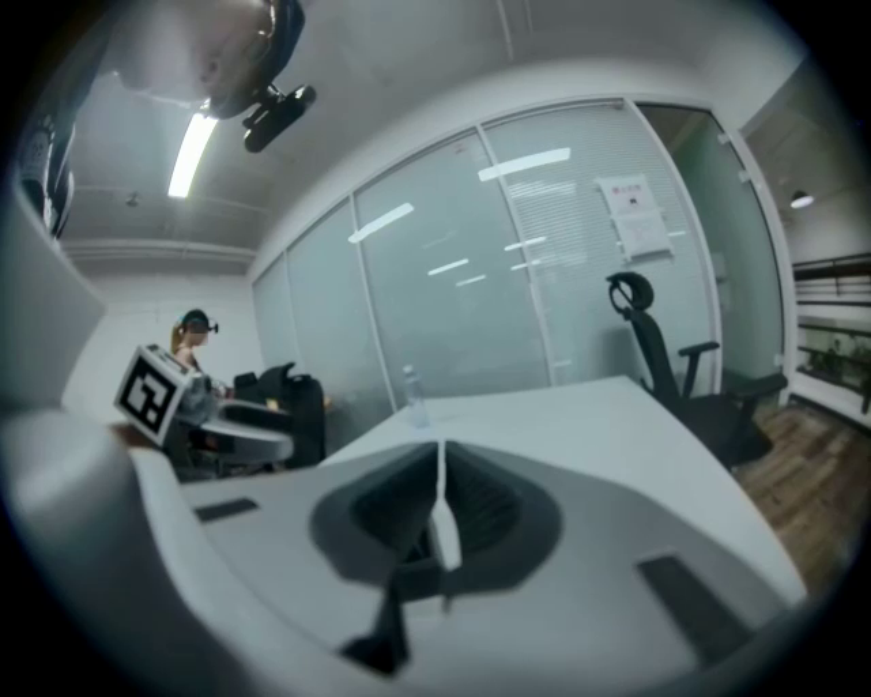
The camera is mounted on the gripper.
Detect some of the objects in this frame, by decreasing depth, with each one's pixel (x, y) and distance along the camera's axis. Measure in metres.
1. black office chair: [301, 396]; 0.770 m
2. clear plastic bottle: [418, 414]; 0.722 m

